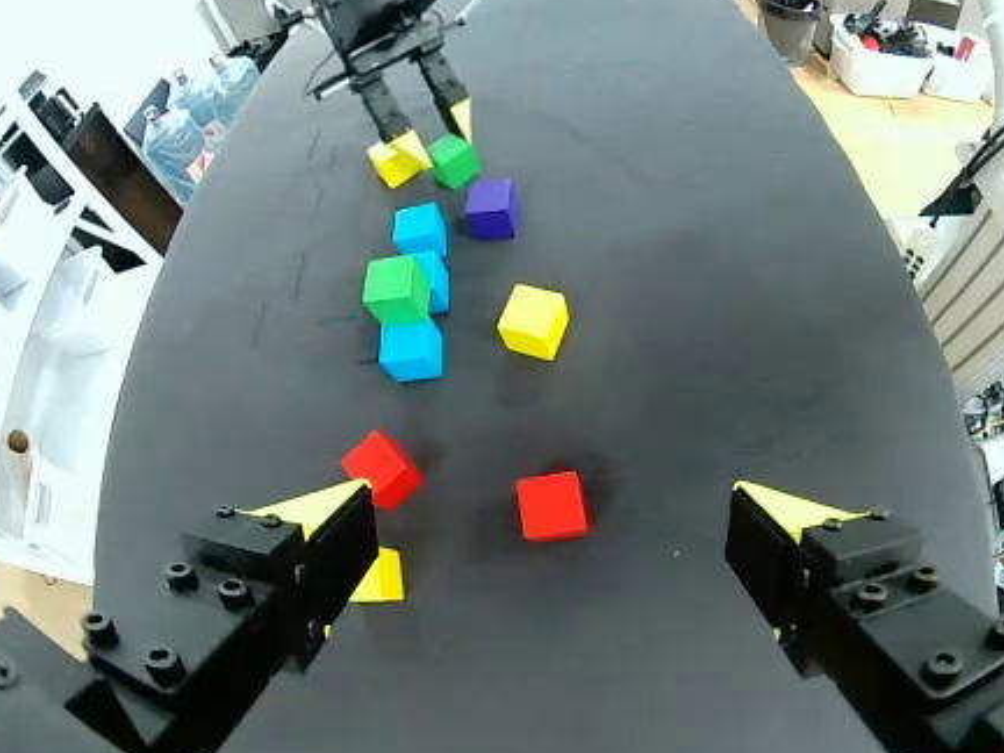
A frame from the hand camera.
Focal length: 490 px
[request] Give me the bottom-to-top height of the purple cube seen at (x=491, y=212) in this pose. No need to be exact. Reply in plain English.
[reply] It stands 3 cm high.
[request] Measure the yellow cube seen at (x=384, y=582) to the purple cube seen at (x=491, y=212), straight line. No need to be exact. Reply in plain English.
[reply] About 24 cm.
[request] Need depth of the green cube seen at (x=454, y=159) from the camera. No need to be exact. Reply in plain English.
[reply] Maybe 36 cm.
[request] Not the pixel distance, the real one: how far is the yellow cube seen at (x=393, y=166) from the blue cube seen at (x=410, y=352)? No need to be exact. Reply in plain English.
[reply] That's roughly 18 cm.
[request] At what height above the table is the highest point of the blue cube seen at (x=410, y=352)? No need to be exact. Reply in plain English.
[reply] Its top is 3 cm up.
